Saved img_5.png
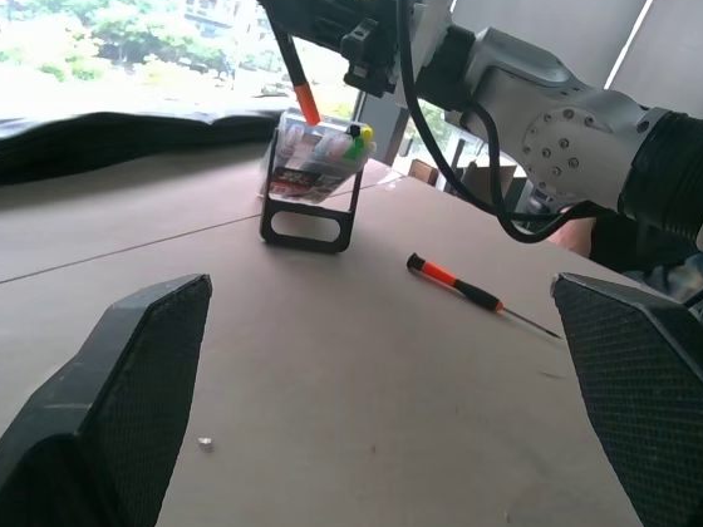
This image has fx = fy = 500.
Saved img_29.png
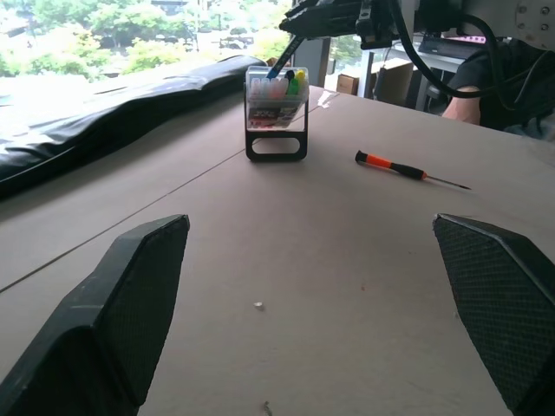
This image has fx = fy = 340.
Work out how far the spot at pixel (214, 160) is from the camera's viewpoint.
approx. 403 mm

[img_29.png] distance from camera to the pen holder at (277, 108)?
approx. 392 mm

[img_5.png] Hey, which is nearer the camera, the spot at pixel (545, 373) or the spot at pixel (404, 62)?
the spot at pixel (404, 62)

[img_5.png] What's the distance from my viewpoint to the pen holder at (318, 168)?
approx. 395 mm

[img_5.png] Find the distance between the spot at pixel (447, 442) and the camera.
approx. 263 mm

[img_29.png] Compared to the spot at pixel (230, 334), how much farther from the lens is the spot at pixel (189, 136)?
approx. 226 mm

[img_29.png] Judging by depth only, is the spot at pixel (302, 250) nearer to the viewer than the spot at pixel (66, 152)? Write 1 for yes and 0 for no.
1

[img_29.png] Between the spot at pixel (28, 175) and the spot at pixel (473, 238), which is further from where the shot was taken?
the spot at pixel (28, 175)

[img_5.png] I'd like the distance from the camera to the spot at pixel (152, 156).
approx. 475 mm

